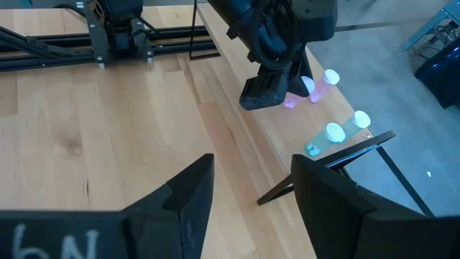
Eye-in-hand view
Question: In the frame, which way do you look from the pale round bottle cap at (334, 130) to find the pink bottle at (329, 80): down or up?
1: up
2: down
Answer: 1

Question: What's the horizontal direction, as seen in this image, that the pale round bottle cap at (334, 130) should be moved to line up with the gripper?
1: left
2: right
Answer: 1

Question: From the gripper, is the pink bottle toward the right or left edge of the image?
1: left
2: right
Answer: 2

